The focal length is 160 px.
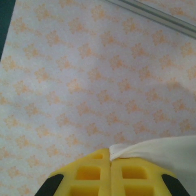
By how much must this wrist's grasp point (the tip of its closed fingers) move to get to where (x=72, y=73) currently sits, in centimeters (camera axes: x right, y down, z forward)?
(-10.4, -12.8, 52.1)

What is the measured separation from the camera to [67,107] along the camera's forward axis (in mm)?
640

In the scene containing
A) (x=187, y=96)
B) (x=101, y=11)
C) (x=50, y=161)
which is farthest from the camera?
(x=50, y=161)

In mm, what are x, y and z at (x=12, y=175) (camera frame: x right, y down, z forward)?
(-355, 323, 695)

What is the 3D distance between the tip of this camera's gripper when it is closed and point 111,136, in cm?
58.3

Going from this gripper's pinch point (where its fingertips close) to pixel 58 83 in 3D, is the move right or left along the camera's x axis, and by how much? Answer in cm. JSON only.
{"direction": "left", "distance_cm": 15.8}

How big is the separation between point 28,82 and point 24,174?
0.39 meters

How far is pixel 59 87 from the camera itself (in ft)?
2.05

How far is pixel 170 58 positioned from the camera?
596 millimetres

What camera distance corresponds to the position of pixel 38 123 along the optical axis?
0.65 metres

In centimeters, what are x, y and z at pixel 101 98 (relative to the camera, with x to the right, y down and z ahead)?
(1.5, 0.4, 63.1)

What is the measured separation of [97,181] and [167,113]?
25.37 inches

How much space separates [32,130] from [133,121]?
405 millimetres

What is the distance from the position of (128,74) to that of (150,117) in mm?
200

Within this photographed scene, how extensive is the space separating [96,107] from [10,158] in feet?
1.34

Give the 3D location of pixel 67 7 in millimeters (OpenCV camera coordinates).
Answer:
(-109, -319, 570)

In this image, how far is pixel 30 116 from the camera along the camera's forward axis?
2.127ft

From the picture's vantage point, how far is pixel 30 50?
1.974ft

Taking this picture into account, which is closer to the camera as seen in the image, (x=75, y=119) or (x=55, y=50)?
(x=55, y=50)

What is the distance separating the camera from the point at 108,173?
6.5 cm

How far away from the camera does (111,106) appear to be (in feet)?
2.09

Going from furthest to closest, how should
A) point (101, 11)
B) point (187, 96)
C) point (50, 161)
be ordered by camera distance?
1. point (50, 161)
2. point (187, 96)
3. point (101, 11)

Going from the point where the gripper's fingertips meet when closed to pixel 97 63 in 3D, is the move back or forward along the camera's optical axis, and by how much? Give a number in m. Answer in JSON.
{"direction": "forward", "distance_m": 0.512}

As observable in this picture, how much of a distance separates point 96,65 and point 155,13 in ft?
0.92

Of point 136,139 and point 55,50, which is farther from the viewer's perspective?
point 136,139

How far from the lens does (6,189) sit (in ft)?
2.32
